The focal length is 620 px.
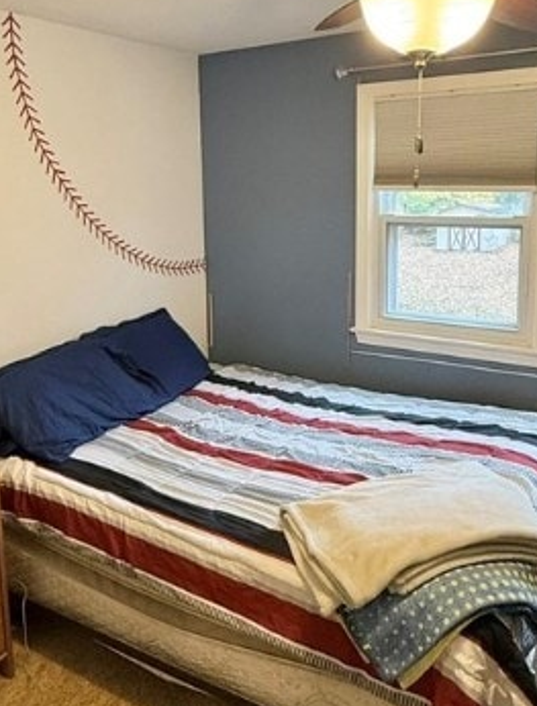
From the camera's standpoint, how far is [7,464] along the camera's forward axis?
230 centimetres

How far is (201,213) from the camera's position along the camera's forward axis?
11.3ft

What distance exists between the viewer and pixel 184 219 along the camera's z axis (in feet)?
11.0

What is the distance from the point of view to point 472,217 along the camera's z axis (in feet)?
9.07

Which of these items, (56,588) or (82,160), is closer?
(56,588)

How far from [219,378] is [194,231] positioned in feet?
2.79

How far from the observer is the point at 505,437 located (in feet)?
7.85

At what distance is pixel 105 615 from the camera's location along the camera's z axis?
209cm

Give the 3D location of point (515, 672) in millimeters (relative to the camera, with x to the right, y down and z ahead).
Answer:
(547, 695, 1461)

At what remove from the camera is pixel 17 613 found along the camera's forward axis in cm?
240

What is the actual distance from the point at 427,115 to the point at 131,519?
2088 mm

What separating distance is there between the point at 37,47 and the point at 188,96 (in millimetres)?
929

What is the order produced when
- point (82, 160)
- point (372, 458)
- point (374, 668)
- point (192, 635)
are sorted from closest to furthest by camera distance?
point (374, 668), point (192, 635), point (372, 458), point (82, 160)

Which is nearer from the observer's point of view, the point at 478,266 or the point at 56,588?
the point at 56,588

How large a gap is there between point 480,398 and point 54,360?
1.90 m

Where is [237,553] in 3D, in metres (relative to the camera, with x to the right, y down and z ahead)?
(-0.09, 0.54, 1.78)

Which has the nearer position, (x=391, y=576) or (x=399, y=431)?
(x=391, y=576)

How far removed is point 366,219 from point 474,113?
67 cm

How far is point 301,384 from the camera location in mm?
3117

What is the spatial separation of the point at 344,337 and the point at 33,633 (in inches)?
72.4

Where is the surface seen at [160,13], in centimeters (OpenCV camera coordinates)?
(-44, -139, 241)

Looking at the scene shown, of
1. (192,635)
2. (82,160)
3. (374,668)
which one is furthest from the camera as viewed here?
(82,160)

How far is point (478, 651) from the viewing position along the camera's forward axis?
1478 mm
